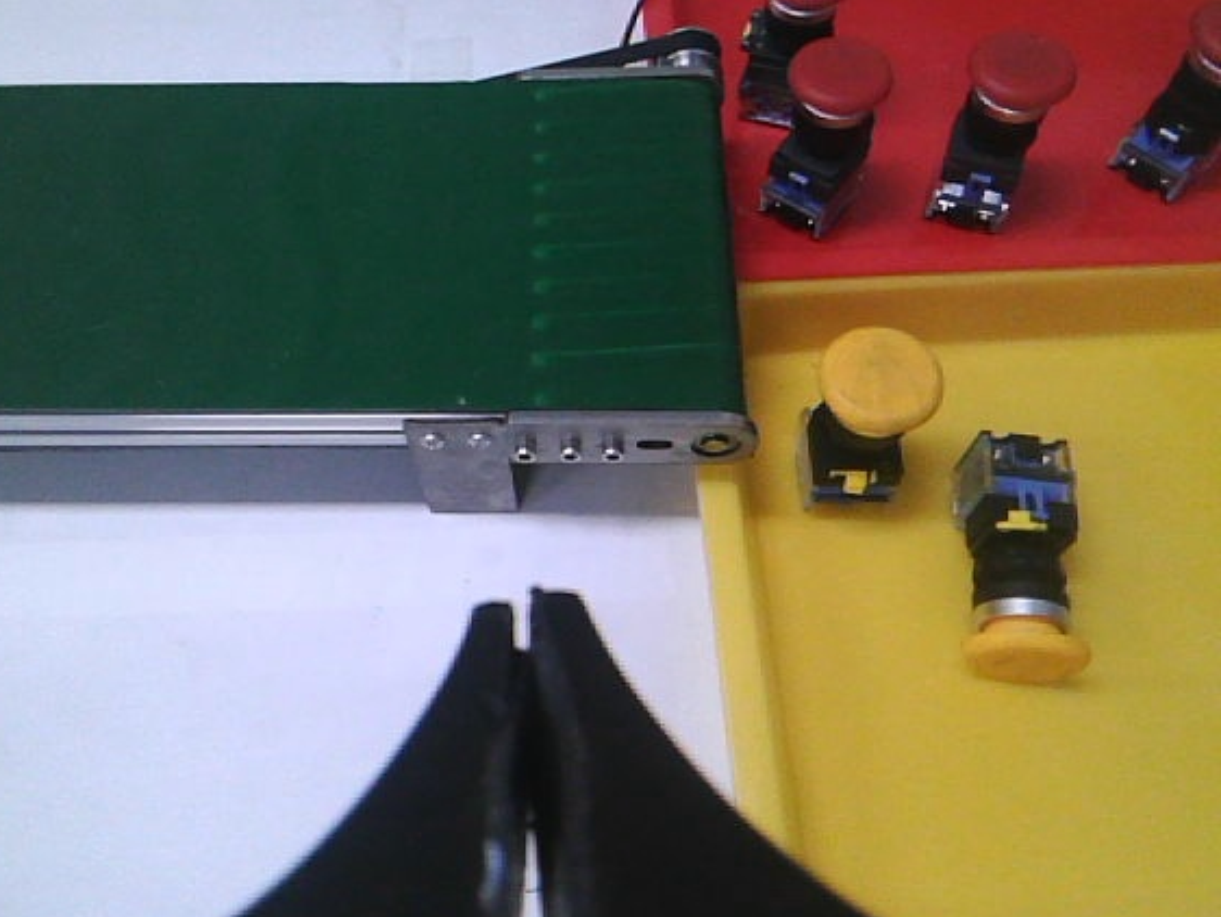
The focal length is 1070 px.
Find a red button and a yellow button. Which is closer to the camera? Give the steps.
Red button: pixel (841, 77), depth ≈ 40.0 cm
Yellow button: pixel (880, 377), depth ≈ 33.6 cm
Comparison: 33.6 < 40.0
Closer: yellow button
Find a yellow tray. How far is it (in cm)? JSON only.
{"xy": [967, 805], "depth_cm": 34.2}
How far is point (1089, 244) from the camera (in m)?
0.41
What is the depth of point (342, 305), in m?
0.37
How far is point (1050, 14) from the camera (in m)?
0.52
